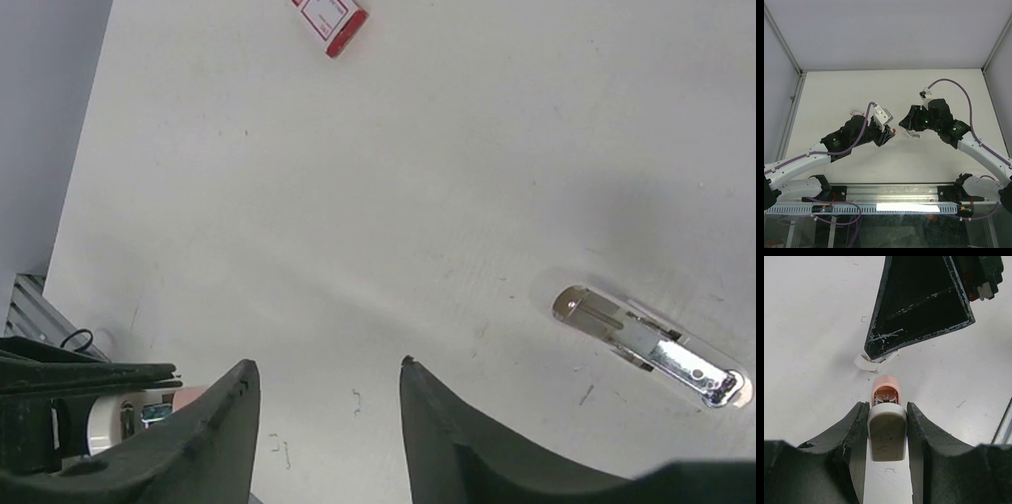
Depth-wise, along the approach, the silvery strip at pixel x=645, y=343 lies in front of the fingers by 64 millimeters.
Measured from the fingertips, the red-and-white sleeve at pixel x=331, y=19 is 321 millimeters away.
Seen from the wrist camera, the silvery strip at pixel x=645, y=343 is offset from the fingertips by 153 millimeters right.
